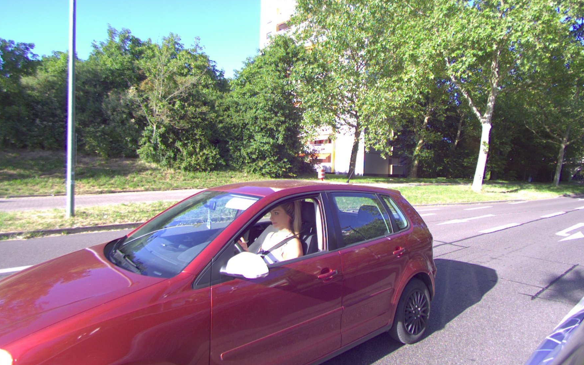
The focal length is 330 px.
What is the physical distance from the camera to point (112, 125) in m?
19.1

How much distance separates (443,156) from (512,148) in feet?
31.1

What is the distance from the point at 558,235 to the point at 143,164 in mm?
18567

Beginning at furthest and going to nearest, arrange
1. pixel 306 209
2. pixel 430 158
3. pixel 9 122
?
1. pixel 430 158
2. pixel 9 122
3. pixel 306 209

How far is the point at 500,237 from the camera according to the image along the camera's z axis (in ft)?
27.1

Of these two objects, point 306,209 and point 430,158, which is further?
point 430,158

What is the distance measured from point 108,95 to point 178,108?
4.42 m

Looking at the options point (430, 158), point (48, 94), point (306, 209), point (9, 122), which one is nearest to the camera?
point (306, 209)

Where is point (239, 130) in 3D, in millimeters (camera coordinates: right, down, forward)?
(-3542, -3363, 22115)

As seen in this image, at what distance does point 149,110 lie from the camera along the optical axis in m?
17.9

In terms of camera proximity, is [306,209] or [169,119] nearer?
[306,209]

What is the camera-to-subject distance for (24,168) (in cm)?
1575

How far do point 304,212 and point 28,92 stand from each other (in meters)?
21.2

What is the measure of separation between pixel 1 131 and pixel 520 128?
56.4 m

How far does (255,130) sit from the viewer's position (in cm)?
2224

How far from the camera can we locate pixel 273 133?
22902 millimetres

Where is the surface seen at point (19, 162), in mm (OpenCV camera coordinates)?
(-13453, -961, 16255)

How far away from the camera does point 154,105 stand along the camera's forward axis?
21.0 meters

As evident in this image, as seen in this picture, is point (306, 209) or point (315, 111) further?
point (315, 111)

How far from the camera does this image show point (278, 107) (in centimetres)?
2290

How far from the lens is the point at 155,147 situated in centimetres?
1958

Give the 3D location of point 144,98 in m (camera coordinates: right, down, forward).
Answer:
(-9.42, -5.18, 20.93)

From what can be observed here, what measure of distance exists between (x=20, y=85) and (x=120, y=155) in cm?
797
